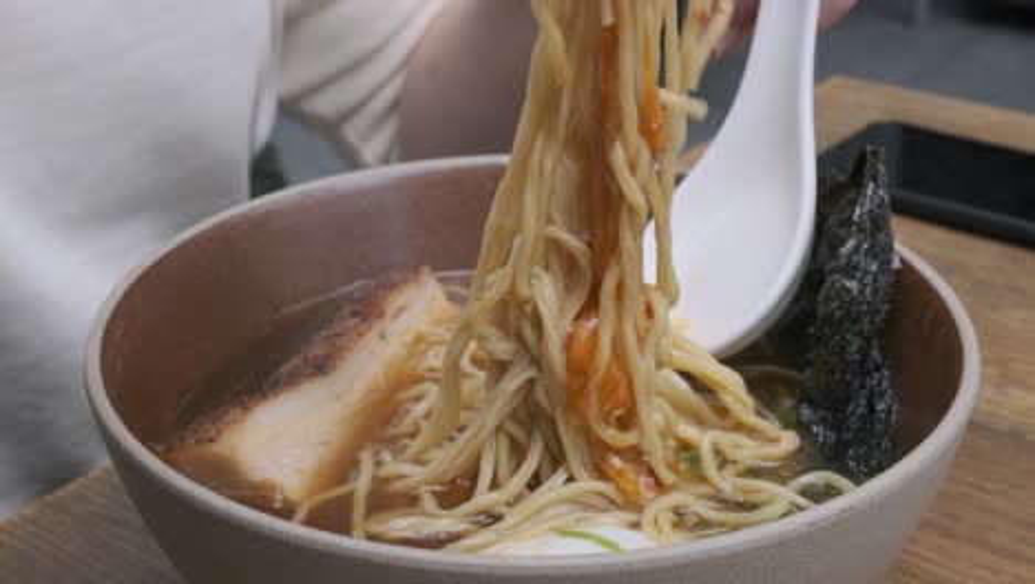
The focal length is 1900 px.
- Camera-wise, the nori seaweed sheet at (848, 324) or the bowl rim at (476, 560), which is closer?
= bowl rim
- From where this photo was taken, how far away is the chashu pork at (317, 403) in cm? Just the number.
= 48.9
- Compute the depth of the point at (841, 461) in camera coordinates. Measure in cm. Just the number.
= 46.4
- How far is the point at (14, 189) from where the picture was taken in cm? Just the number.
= 61.1
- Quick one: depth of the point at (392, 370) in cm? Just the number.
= 50.9
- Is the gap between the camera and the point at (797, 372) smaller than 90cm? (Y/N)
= Y
